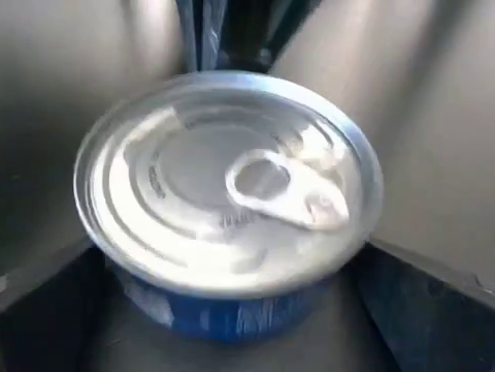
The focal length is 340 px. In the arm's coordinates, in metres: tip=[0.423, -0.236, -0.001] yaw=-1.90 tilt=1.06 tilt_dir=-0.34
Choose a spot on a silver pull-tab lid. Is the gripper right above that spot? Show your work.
Silver pull-tab lid: pixel (227, 196)
Where the gripper would land: (229, 247)
Error right in the picture ~ -0.004 m
Error up in the picture ~ -0.004 m
Picture right, in the arm's axes = (cos(yaw), sin(yaw)) = (cos(-1.90), sin(-1.90)) = (-0.323, -0.946)
Picture up, in the arm's axes = (-sin(yaw), cos(yaw)) = (0.946, -0.323)
Move = error right * picture right + error up * picture up = -0.004 * (-0.323, -0.946) + (-0.004) * (0.946, -0.323) = (-0.002, 0.005) m
Target = tip + move = (0.423, -0.236) + (-0.002, 0.005) = (0.421, -0.231) m
Distance to move = sqrt((-0.002)**2 + 0.005**2) = 0.005 m
Lined up (within 0.02 m)? 0.005 < 0.02, so yes
